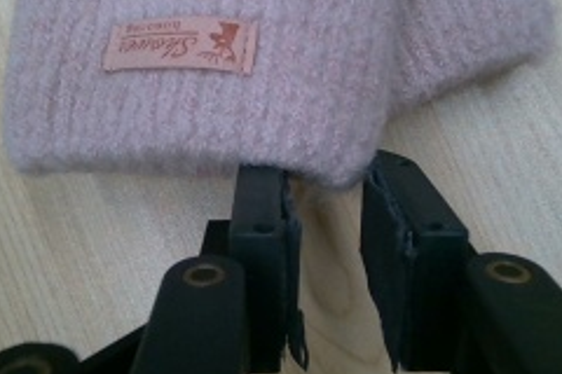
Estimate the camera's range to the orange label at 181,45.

9.8 centimeters

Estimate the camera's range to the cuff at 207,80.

9.7 centimeters

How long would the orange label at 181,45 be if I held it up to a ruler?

3.0 centimeters

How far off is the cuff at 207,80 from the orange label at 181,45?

0.9 centimeters

